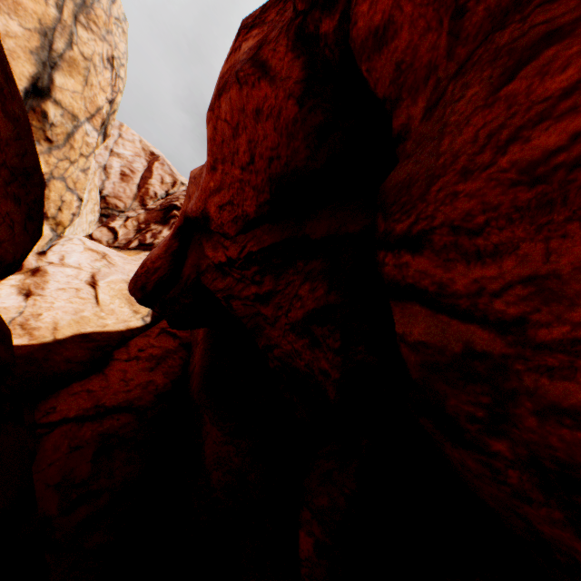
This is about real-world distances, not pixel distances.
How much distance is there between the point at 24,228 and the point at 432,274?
371 cm

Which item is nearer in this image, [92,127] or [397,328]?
[397,328]

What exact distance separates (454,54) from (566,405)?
251 centimetres

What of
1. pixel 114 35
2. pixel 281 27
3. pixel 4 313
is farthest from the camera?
pixel 114 35

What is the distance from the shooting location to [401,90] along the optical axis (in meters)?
2.79

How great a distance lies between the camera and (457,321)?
201 centimetres

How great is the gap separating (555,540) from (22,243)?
4.61m

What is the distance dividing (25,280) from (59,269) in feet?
4.96

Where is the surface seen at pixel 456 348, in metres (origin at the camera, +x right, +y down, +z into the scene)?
(1.13, 0.39, 1.98)

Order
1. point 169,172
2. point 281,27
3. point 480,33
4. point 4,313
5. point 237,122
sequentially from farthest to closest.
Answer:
point 169,172, point 4,313, point 237,122, point 281,27, point 480,33

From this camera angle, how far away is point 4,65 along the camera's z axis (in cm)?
244

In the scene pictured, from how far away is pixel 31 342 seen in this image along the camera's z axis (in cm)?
1351

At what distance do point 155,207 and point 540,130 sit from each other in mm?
27013

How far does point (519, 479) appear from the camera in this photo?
1623mm

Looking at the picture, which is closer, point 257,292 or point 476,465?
point 476,465

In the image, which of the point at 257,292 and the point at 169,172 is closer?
the point at 257,292

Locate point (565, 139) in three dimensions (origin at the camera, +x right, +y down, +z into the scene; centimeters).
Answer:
(141, -78, 150)

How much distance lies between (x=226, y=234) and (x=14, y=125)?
4.58 m

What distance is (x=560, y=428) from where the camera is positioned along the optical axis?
57.2 inches

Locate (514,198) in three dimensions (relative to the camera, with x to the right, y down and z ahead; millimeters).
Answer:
(1306, -538, 1695)

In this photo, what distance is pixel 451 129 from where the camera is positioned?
207cm

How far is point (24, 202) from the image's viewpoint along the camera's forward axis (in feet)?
9.02

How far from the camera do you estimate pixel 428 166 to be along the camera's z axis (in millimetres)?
2215
